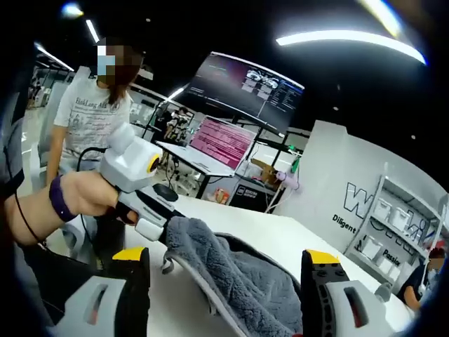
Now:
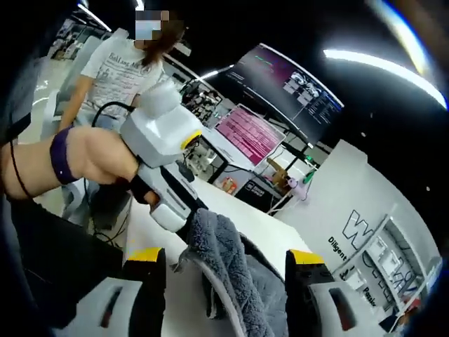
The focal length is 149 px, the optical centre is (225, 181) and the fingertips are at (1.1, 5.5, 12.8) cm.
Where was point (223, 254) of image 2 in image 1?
[199, 249]
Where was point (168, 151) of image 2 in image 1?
[136, 176]
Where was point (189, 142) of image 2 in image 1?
[151, 165]
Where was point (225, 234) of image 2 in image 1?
[197, 232]
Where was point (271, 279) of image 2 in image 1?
[267, 269]
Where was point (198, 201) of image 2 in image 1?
[174, 212]
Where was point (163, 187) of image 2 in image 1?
[139, 205]
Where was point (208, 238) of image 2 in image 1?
[179, 236]
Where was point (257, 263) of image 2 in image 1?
[248, 257]
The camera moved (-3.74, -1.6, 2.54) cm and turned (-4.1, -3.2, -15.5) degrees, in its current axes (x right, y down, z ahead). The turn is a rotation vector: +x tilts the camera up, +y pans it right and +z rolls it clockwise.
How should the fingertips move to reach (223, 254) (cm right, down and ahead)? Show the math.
Match in image 1: (199, 249)
Lens distortion: too large to triangulate
Estimated depth ≈ 13.5 cm
Right of the camera ≈ -0.2 cm
Down from the camera ≈ 7.3 cm
Offset = (right, down, depth) - fingertips = (-0.2, 7.3, 13.5) - (1.1, 5.5, 12.8) = (-1.3, 1.8, 0.7) cm
Is that point where the fingertips would close? maybe
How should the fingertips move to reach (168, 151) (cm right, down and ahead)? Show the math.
Match in image 1: (136, 176)
Lens distortion: too large to triangulate
Estimated depth ≈ 13.3 cm
Right of the camera ≈ -5.6 cm
Down from the camera ≈ -2.9 cm
Offset = (right, down, depth) - fingertips = (-5.6, -2.9, 13.3) - (1.1, 5.5, 12.8) = (-6.7, -8.4, 0.5) cm
Is that point where the fingertips would close? no
